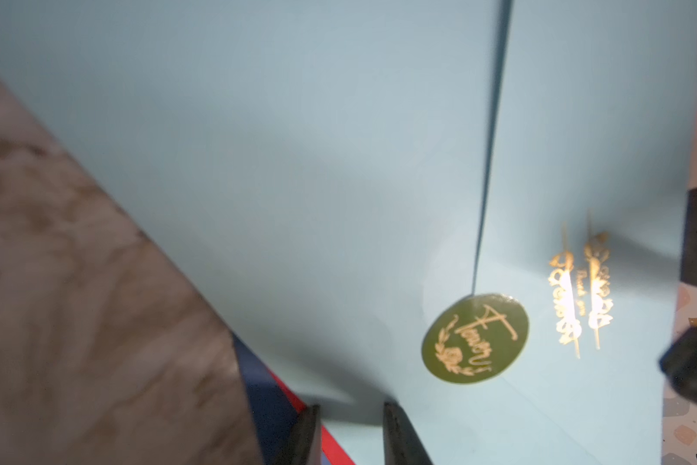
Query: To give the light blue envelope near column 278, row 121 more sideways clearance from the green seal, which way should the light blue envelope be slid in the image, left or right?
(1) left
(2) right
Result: (1)
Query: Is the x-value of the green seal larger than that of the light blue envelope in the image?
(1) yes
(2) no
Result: (1)
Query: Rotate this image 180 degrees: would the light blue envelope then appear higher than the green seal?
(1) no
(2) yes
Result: (1)
